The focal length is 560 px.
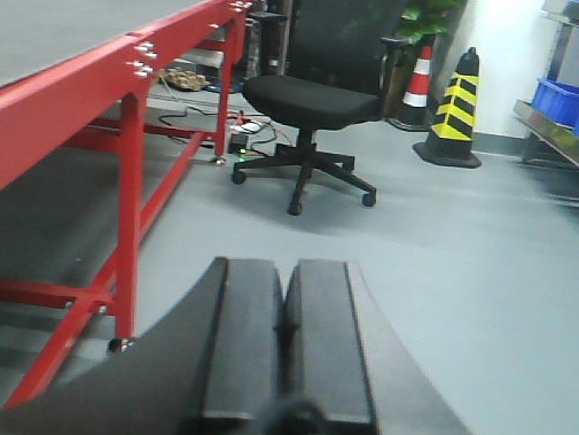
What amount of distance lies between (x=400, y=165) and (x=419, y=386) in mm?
2847

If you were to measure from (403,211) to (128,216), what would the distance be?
140.8 centimetres

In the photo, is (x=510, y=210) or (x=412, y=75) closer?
(x=510, y=210)

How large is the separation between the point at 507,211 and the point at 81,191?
1783mm

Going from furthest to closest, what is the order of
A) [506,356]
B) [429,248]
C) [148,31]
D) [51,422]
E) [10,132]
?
1. [429,248]
2. [506,356]
3. [148,31]
4. [10,132]
5. [51,422]

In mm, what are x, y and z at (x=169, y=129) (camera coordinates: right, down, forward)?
(-539, -396, 2505)

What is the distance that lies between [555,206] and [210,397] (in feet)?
9.37

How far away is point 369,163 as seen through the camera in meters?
2.84

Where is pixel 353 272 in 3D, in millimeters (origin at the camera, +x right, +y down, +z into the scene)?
(13, 11, 115)

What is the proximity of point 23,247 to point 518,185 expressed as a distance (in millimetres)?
2249

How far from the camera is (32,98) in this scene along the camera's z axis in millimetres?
690

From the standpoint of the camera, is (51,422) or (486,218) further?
(486,218)

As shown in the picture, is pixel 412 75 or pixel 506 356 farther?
pixel 412 75

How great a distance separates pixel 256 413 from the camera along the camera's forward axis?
79 mm

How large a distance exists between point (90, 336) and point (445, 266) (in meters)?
1.19

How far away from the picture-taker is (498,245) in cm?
220.8

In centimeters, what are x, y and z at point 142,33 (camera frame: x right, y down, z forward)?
(-28.4, -35.6, 107.1)

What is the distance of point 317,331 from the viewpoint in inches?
3.78

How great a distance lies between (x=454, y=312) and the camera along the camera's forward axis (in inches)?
68.90

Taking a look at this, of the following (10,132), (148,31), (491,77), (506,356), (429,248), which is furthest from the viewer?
(491,77)

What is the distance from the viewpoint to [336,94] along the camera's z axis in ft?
7.26

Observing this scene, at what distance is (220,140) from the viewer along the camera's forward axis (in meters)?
2.50

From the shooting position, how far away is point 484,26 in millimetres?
3024
